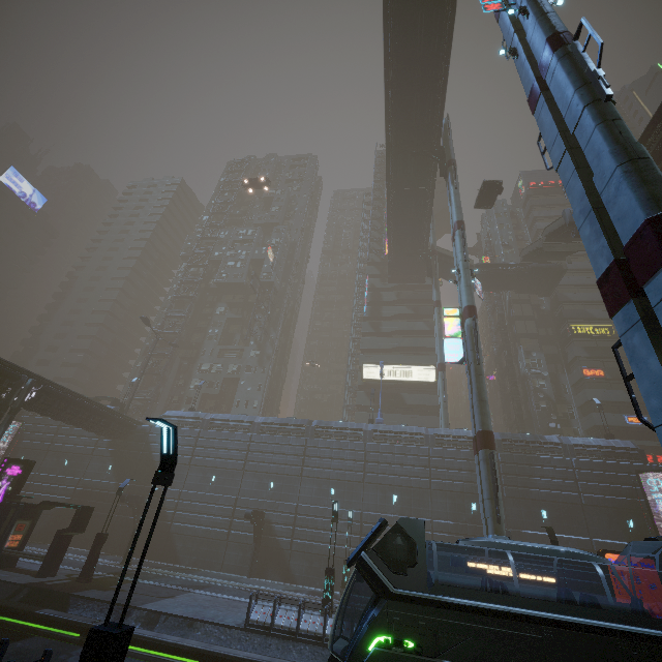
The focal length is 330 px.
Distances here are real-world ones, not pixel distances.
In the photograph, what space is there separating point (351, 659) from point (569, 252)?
47818 millimetres

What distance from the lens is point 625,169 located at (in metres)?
7.38

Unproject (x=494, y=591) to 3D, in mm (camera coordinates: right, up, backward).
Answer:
(3750, -5950, -7570)

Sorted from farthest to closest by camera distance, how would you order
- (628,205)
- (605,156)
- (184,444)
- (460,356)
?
(184,444) > (460,356) > (605,156) > (628,205)

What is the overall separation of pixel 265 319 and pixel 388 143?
3318 cm

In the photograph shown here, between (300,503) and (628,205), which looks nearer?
(628,205)

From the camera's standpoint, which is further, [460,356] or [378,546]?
[460,356]

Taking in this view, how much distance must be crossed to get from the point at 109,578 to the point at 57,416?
15563mm

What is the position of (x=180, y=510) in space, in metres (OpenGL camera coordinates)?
(-14.54, -17.34, -31.98)

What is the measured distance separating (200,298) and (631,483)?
65.0 meters

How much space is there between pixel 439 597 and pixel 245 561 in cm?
2810

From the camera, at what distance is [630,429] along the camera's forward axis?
3825 cm

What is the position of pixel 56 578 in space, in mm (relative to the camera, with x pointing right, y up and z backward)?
(-16062, -14489, -19359)

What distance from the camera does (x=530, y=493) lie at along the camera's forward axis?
92.4 feet

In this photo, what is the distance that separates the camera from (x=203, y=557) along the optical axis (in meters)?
29.8

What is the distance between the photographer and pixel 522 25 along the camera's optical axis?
1356cm

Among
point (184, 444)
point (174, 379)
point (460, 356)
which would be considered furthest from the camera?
point (174, 379)

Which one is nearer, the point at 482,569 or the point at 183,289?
the point at 482,569

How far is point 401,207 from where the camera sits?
142ft

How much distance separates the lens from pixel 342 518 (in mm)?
29406

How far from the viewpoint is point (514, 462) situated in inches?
1165

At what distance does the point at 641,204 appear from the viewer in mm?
6812

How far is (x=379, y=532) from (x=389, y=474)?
80.2 ft
